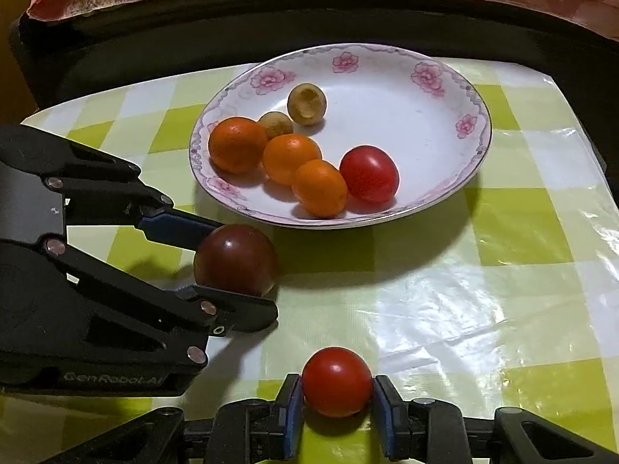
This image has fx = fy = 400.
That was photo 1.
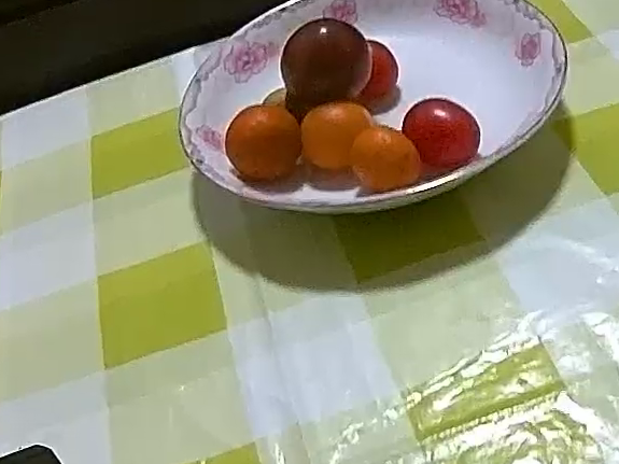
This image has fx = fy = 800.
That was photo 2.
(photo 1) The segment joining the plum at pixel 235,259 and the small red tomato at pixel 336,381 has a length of 2.8 in.
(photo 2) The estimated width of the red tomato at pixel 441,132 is 1.1 in.
